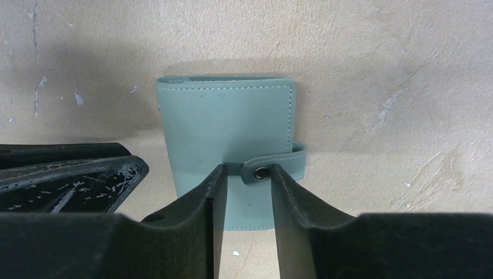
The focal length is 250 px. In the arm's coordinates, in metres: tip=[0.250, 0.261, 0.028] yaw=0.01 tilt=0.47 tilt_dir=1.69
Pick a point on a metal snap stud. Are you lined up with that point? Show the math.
Metal snap stud: pixel (262, 171)
Going straight down, the gripper lands at: (248, 169)
Error right in the image ≈ 0.008 m
Error up in the image ≈ -0.002 m
Image right, in the arm's axes = (cos(yaw), sin(yaw)) = (cos(0.01), sin(0.01)) = (1.000, 0.010)
Image up, in the arm's axes = (-sin(yaw), cos(yaw)) = (-0.010, 1.000)
Move = error right × image right + error up × image up = 0.008 × (1.000, 0.010) + (-0.002) × (-0.010, 1.000) = (0.008, -0.002) m
Target = tip + move = (0.250, 0.261) + (0.008, -0.002) = (0.258, 0.259) m
Length of the move = √(0.008² + (-0.002)²) = 0.008 m
Lined up (within 0.02 m)? 0.008 < 0.02, so yes
